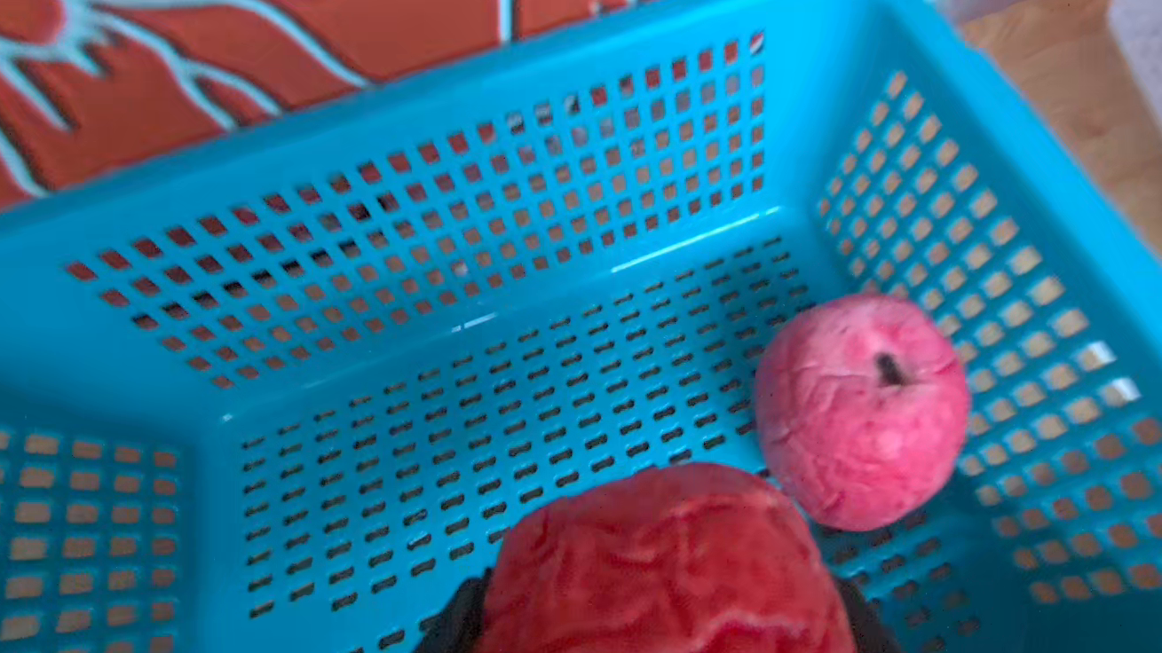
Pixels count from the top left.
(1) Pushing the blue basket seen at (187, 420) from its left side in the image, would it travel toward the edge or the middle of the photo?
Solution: the middle
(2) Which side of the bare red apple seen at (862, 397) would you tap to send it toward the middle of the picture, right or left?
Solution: right
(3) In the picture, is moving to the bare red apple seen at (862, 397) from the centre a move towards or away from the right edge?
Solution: towards
